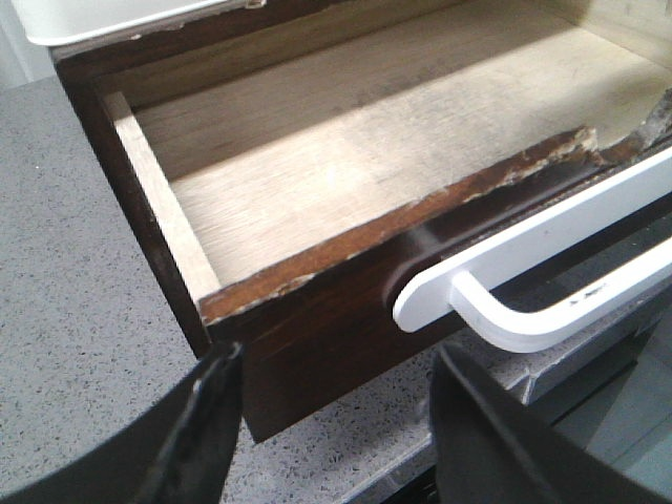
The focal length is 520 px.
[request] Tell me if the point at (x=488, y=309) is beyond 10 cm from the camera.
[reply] Yes.
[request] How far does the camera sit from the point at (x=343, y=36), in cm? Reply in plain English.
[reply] The point at (x=343, y=36) has a depth from the camera of 36.2 cm.
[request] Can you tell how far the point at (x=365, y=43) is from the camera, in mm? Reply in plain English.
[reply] From the viewpoint of this photo, the point at (x=365, y=43) is 363 mm away.
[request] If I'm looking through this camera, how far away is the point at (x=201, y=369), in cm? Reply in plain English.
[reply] The point at (x=201, y=369) lies at roughly 9.5 cm from the camera.
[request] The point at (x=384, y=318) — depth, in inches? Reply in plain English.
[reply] Looking through the camera, the point at (x=384, y=318) is about 6.7 in away.
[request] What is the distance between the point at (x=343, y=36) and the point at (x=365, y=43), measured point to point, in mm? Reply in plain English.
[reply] The segment joining the point at (x=343, y=36) and the point at (x=365, y=43) has a length of 16 mm.
